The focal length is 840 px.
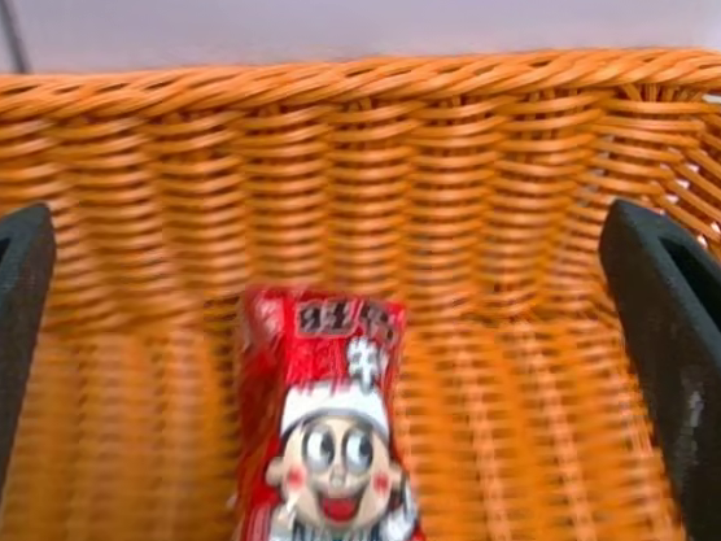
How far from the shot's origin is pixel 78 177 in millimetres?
227

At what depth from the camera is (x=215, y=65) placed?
8.84 inches

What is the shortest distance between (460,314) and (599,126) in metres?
0.075

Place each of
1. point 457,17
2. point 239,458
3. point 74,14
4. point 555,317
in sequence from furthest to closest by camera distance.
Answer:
1. point 555,317
2. point 239,458
3. point 457,17
4. point 74,14

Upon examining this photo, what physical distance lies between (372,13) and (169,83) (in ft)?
0.184

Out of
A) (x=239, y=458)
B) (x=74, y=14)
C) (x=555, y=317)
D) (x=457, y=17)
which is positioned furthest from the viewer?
(x=555, y=317)

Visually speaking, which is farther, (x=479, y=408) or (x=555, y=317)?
(x=555, y=317)

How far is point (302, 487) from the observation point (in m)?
0.215

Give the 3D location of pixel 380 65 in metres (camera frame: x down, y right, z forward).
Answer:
(-0.055, 0.005, 0.229)

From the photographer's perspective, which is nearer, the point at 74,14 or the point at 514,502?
the point at 74,14

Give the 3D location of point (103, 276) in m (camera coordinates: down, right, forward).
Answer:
(0.002, -0.080, 0.253)

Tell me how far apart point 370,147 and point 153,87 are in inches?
2.40

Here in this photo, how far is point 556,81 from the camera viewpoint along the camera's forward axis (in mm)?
232

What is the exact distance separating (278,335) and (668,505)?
0.404ft

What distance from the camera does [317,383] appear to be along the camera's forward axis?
0.230 meters

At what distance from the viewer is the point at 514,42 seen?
9.28 inches

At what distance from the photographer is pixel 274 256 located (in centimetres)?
25.6

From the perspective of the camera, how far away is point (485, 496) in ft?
0.826

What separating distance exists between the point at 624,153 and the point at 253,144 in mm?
105

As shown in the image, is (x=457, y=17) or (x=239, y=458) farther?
(x=239, y=458)

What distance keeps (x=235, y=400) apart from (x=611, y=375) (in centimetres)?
11.9

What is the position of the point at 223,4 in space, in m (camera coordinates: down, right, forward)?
(-0.067, -0.035, 0.208)

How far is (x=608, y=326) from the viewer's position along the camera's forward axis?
0.942 ft
